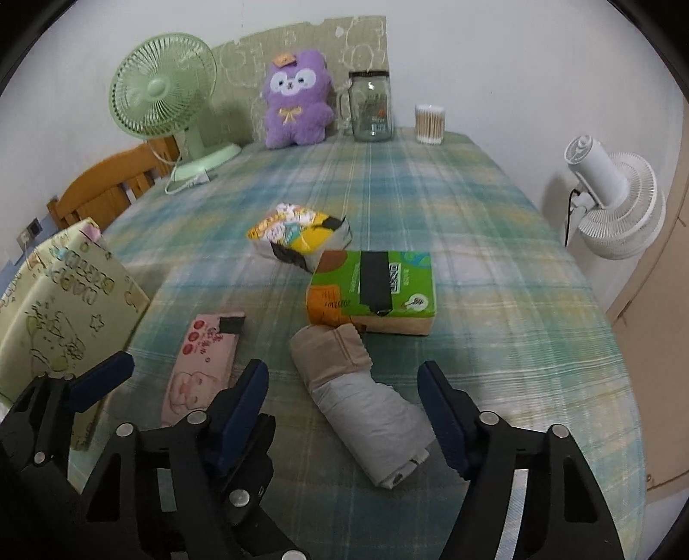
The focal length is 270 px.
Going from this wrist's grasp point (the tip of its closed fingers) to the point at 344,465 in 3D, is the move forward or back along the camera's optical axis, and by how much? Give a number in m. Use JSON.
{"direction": "back", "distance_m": 0.021}

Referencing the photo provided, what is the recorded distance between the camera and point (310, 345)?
5.42 inches

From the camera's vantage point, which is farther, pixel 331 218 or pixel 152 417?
pixel 331 218

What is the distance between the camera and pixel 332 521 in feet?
0.292

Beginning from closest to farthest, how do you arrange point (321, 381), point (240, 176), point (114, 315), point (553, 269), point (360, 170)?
point (321, 381) < point (114, 315) < point (553, 269) < point (360, 170) < point (240, 176)

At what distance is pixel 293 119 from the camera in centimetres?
40.7

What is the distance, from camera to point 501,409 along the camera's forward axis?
11.4cm

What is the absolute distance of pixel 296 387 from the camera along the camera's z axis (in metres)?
0.139

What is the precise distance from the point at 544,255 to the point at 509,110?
479mm

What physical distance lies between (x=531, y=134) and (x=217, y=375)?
2.424ft

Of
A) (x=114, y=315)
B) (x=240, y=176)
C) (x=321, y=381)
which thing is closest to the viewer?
(x=321, y=381)

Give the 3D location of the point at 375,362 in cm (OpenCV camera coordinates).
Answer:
(1.9, 3.7, 14.5)

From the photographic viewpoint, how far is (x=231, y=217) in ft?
0.916

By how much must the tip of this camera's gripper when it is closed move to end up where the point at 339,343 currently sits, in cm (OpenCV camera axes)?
(-0.2, -1.3, 0.4)

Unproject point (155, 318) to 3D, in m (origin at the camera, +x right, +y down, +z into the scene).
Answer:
(-0.159, 0.018, 0.185)

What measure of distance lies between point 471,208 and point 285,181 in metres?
0.237

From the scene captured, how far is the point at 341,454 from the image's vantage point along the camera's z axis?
11.2 centimetres

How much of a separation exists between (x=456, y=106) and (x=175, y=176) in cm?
62.5

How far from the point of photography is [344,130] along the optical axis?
0.487 meters

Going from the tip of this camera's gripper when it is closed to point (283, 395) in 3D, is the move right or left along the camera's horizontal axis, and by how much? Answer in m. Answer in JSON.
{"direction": "left", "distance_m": 0.033}

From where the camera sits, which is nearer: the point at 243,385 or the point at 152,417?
the point at 243,385

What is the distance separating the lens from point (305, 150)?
1.399ft

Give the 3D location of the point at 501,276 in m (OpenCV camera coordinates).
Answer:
(0.121, -0.016, 0.177)

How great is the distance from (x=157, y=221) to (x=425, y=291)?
0.386 m

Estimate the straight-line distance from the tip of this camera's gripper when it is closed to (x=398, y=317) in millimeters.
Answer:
39

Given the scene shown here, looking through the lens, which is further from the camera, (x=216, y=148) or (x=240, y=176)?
(x=216, y=148)

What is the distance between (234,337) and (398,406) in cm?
10.6
